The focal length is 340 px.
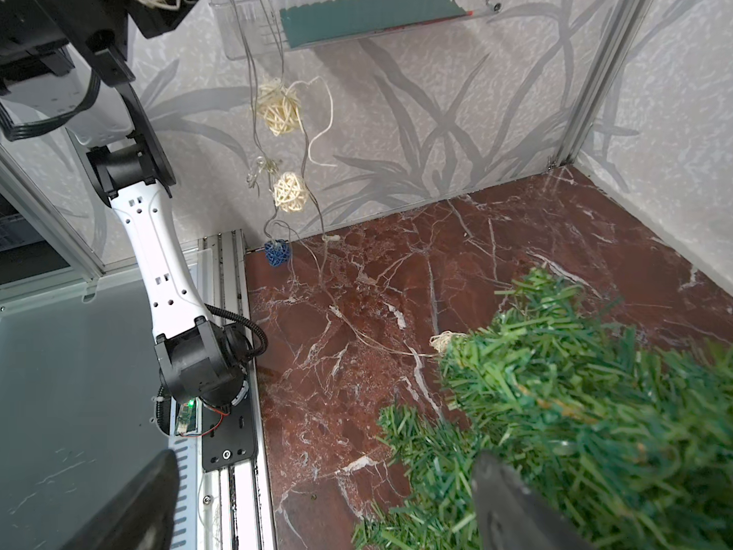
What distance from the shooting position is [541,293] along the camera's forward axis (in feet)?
0.627

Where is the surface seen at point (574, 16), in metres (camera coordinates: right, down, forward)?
(0.338, -0.401, 0.610)

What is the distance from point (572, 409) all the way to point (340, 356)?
41.8 cm

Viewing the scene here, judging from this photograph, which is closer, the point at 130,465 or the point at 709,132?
the point at 130,465

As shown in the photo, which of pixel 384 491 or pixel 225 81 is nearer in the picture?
pixel 384 491

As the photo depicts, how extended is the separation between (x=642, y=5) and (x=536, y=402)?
0.756m

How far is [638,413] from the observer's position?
116 mm

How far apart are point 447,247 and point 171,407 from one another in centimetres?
51.4

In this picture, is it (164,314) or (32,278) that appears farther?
(32,278)

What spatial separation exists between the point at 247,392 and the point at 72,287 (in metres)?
0.440

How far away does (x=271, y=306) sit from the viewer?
571mm

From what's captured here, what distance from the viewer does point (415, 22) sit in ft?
1.362

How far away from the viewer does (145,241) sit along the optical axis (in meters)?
0.378

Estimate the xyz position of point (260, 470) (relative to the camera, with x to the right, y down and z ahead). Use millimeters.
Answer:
(-137, 232, 424)

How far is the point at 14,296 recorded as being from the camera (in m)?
0.585

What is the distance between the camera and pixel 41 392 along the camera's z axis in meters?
0.475

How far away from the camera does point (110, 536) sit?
0.060 meters
